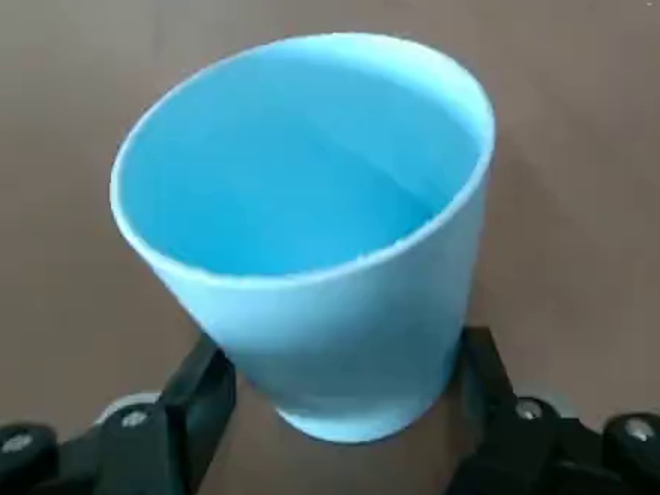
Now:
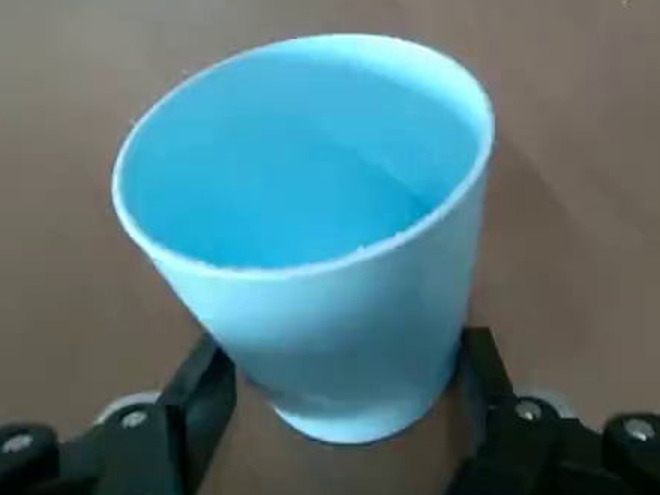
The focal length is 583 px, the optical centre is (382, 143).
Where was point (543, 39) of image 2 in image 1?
[562, 40]
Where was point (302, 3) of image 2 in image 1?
out of view
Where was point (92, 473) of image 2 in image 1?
on the gripper
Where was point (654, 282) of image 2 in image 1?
out of view
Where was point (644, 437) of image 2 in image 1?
on the gripper
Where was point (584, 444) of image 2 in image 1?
on the gripper
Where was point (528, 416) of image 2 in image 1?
on the gripper
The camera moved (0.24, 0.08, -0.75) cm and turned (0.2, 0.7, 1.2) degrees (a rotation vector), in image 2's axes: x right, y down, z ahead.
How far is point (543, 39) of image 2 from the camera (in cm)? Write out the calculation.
In image 1: (562, 40)
Lens distortion: small
Without the rotation = (562, 40) rotated by (-0.2, -0.7, -1.2) degrees = (552, 39)
Shift in x = 552 − 543 = 9 px, too small to triangulate
Estimated depth ≈ 29.3 cm
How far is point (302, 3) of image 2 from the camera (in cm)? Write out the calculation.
In image 1: out of view, so can't triangulate
Estimated depth ≈ 35.8 cm
